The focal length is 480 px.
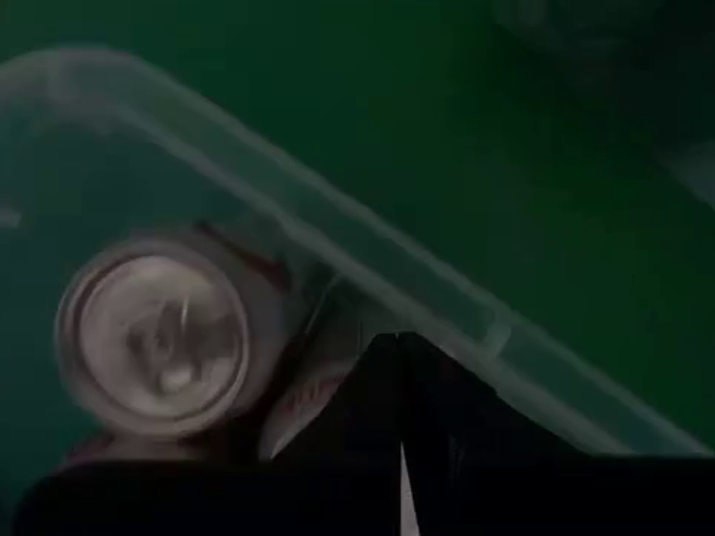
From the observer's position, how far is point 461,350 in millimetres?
259

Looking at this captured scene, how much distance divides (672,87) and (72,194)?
31.7cm

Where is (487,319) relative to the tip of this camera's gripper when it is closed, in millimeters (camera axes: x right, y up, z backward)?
(61, -7, -148)

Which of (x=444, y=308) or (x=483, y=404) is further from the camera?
(x=444, y=308)

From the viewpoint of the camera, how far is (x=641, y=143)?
249mm

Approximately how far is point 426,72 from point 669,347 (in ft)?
0.635

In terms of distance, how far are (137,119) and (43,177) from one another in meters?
0.061

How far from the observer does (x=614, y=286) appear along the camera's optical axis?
0.837 ft

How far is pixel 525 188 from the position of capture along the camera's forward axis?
251mm

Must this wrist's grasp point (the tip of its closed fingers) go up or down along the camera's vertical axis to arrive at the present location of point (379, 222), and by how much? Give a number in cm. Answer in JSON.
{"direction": "up", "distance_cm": 4.4}

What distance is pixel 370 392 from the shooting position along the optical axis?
0.243 ft

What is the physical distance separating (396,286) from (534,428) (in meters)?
0.187

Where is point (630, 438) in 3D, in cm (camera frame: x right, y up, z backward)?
(14.9, -9.3, -26.2)

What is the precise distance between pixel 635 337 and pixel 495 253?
0.088 m

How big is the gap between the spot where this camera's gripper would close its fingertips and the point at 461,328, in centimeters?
15.6

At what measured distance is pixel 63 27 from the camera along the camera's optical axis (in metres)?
0.247

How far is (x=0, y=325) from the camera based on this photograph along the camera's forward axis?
0.260 m

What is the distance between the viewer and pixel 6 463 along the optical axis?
0.876ft

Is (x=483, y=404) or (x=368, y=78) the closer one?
(x=483, y=404)

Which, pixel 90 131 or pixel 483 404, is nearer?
pixel 483 404

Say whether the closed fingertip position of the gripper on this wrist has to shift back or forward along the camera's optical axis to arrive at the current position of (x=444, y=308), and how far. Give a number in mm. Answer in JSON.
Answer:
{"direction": "forward", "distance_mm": 147}

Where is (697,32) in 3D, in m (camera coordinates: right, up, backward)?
(0.171, 0.119, -0.245)

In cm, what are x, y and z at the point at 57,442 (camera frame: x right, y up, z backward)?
(-17.0, -9.9, -26.5)

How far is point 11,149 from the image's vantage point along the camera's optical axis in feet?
0.829

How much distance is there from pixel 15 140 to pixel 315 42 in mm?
168
